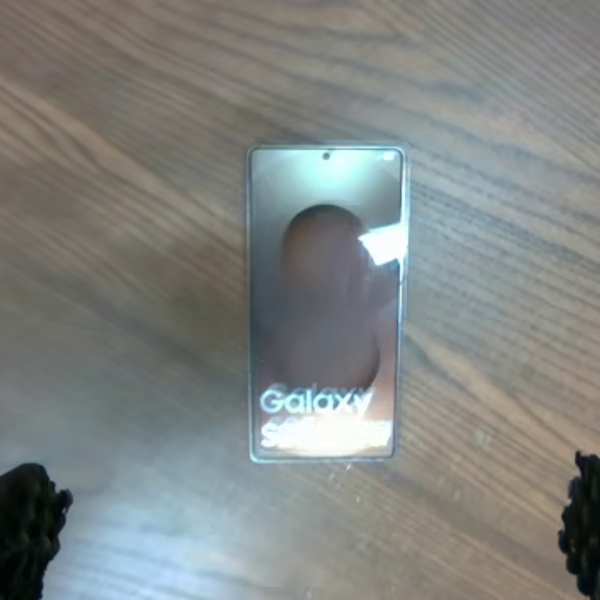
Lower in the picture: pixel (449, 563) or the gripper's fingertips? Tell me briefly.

Pixel (449, 563) is lower in the picture.

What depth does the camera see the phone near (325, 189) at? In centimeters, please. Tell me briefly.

Estimated at 27.2 centimetres.

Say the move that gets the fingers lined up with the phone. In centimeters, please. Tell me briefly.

Shift it 0.4 centimetres right and 0.3 centimetres up.

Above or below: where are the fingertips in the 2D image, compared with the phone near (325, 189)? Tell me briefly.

In the 2D image, the fingertips are below the phone near (325, 189).

